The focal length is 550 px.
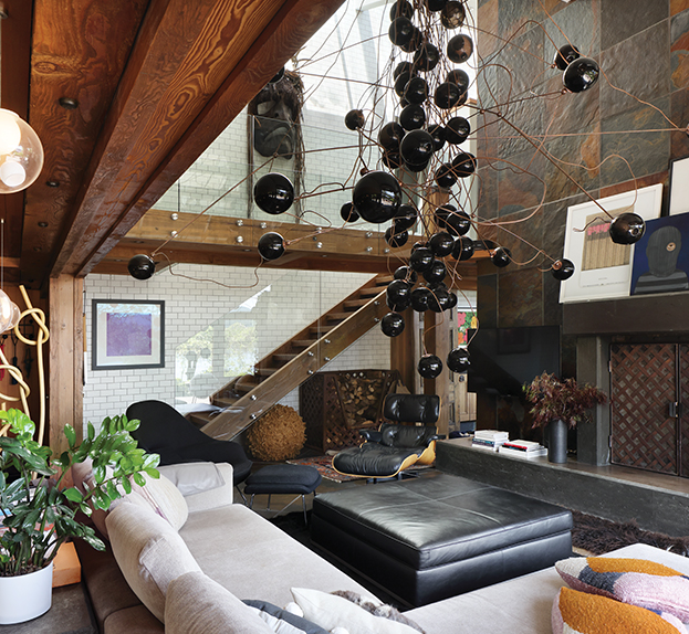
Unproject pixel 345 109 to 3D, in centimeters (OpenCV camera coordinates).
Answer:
(1, -328, 877)

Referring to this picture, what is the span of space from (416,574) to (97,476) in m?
1.77

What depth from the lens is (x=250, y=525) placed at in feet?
9.84

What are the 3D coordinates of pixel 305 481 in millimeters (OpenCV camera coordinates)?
(-293, 1237, 4146)

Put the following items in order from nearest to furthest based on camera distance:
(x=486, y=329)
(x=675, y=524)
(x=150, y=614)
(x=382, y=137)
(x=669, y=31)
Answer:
(x=150, y=614)
(x=382, y=137)
(x=675, y=524)
(x=669, y=31)
(x=486, y=329)

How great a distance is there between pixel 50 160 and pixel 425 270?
1.83 m

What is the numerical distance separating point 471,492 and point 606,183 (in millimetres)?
3081

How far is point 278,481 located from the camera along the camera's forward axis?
13.6 ft

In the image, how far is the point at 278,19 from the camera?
1240 millimetres

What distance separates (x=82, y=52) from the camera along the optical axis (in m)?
1.53

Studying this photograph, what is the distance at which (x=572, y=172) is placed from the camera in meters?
5.30

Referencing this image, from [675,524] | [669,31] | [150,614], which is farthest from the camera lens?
[669,31]

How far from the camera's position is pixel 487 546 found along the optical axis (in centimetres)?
293

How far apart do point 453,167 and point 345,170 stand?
13.9ft

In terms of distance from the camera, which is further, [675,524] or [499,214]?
[499,214]

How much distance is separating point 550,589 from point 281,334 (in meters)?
4.73

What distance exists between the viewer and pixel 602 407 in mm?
4722

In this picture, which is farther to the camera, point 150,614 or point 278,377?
point 278,377

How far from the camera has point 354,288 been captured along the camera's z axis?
7.59m

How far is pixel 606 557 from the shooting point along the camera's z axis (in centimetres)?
216

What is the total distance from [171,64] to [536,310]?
486cm

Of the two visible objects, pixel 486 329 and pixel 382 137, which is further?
pixel 486 329

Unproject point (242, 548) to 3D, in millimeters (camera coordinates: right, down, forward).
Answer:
(-491, 1115, 2643)
